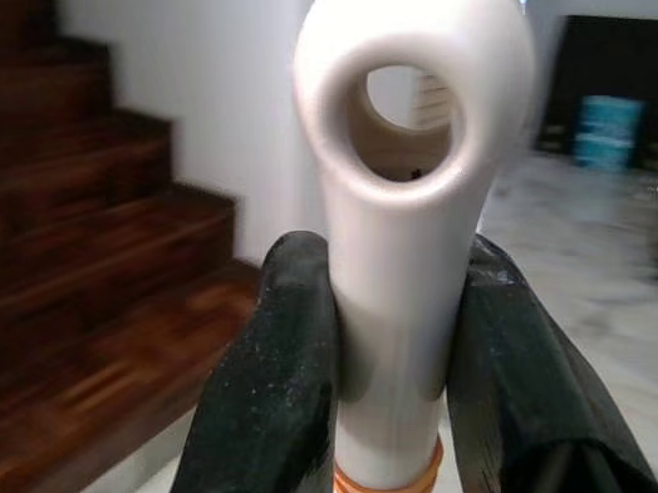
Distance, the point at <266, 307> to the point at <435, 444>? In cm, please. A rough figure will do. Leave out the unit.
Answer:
5
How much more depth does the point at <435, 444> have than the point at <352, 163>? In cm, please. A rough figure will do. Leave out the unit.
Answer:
4
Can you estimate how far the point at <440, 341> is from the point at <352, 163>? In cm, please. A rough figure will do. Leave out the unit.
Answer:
3
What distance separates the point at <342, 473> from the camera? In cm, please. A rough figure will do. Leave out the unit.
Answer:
10
